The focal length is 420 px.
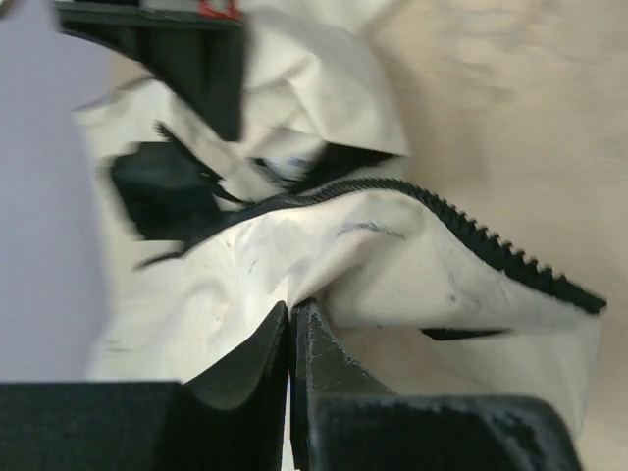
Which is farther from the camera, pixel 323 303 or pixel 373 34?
pixel 373 34

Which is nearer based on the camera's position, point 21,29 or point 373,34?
point 373,34

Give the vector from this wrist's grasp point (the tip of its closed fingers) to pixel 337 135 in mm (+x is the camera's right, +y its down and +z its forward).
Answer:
(21, -92, 137)

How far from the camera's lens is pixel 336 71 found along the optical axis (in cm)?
28.0

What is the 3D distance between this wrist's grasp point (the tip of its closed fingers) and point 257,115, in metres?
0.183

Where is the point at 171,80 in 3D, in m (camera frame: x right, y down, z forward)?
(-0.091, -0.098, 0.270)

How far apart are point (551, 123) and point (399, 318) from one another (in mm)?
247

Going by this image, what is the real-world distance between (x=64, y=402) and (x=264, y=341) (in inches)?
2.84

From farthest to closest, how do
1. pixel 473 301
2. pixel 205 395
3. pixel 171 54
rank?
pixel 171 54 > pixel 473 301 > pixel 205 395

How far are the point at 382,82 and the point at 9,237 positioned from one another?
1.782ft

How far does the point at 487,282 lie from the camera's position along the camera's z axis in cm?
13.8

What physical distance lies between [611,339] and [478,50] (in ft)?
0.795

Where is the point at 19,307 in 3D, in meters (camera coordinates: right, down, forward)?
(-0.392, 0.096, 0.561)

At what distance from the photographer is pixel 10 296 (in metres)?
0.557

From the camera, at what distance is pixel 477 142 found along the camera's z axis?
0.340 meters

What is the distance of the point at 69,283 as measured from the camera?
0.620 m

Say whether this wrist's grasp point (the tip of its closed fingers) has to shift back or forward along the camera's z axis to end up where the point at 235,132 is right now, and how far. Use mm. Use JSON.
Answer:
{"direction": "forward", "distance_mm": 150}

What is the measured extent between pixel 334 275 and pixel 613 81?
0.277 meters

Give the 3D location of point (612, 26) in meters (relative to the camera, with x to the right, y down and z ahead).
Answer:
(0.210, -0.147, 0.292)

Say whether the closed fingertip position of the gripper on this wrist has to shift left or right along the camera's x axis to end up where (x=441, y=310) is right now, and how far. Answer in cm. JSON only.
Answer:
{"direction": "right", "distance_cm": 4.8}

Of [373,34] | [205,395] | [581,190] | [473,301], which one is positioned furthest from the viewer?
[373,34]

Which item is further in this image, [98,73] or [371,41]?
[98,73]

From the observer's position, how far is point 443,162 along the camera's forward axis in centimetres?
35.6

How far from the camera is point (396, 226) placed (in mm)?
135

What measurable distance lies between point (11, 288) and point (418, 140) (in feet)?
1.803

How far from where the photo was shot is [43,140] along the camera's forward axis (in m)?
0.641

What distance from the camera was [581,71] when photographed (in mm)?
300
